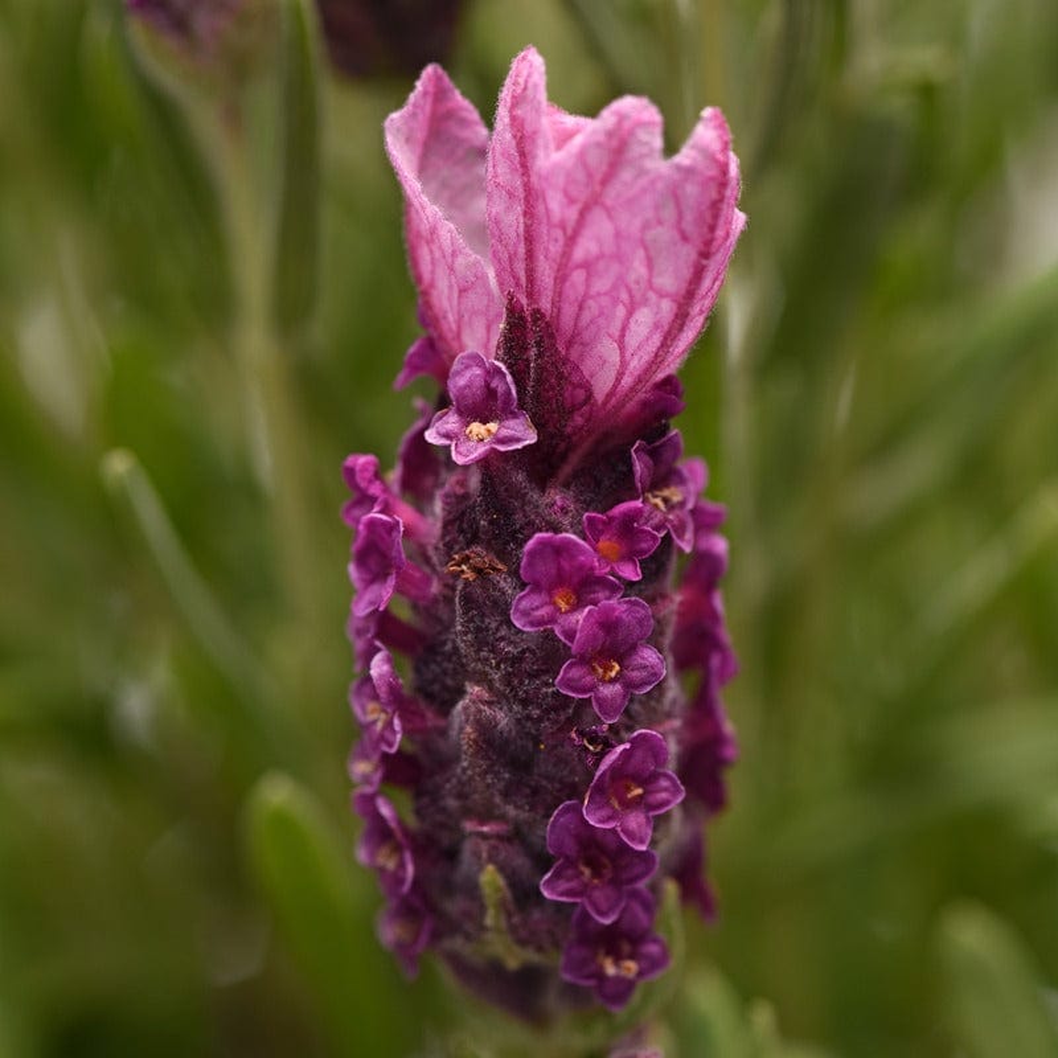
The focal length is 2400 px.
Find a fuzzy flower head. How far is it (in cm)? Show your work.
Location: (541, 552)
Opposite edges: (528, 1015), (541, 62)
Size in the image = √((541 - 528)² + (1015 - 62)²) = 953 px
Real size ≈ 4.1 cm
Depth = focal length · real size / size in the image = 2400 · 4.1 / 953 = 10.3 cm
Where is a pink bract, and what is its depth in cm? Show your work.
Location: (565, 230)
Opposite edges: (386, 131), (712, 306)
Size in the image = √((712 - 386)² + (306 - 131)²) = 370 px
Real size ≈ 1.5 cm
Depth = focal length · real size / size in the image = 2400 · 1.5 / 370 = 9.7 cm
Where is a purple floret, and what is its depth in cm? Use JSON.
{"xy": [615, 951], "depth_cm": 10.7}
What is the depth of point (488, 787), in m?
0.105
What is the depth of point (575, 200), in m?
0.097
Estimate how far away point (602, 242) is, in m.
0.098
